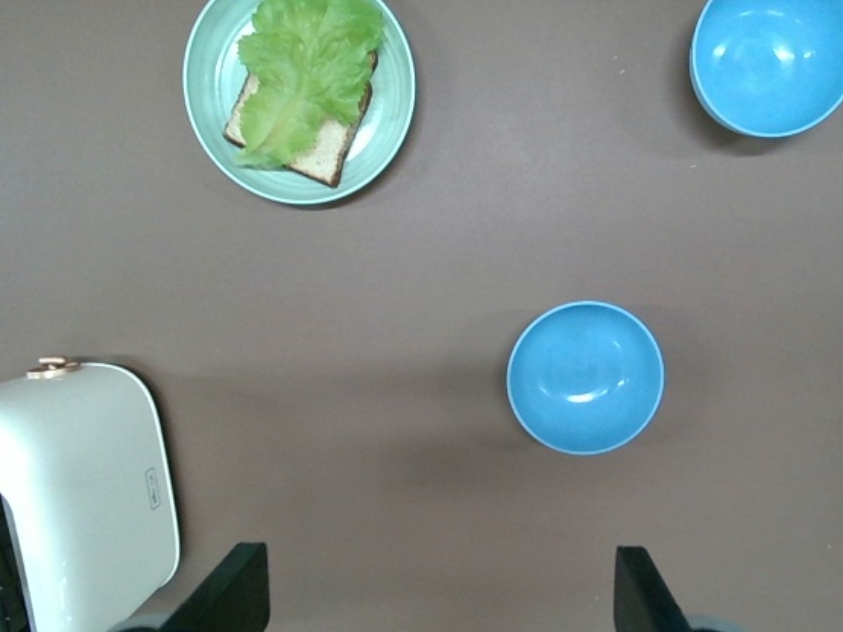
what's the forward distance to the toaster at (x=84, y=511) from the fingertips along the tool axis
Report lengths in millimetres. A rough figure will do. Leave out the unit. 269
Does the toaster at (x=84, y=511) appear on the left or right relative to the tool tip? left
